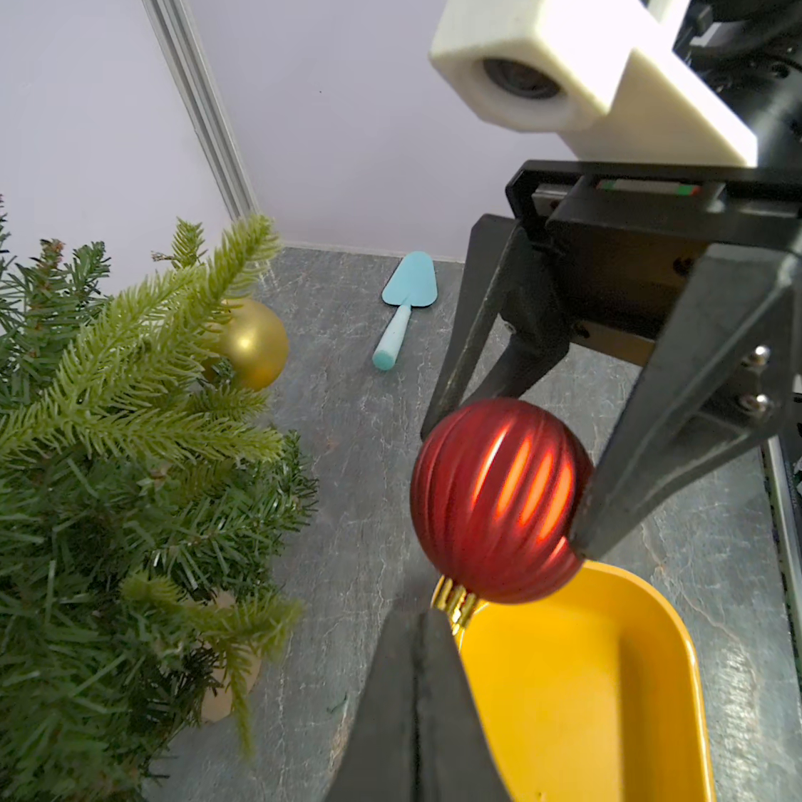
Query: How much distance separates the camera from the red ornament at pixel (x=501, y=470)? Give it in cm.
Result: Around 11.6 cm
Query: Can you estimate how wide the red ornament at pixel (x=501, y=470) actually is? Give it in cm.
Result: Around 4.1 cm
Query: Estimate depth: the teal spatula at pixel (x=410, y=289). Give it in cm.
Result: Around 63.6 cm
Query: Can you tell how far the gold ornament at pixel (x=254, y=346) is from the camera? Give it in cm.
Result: Around 29.2 cm
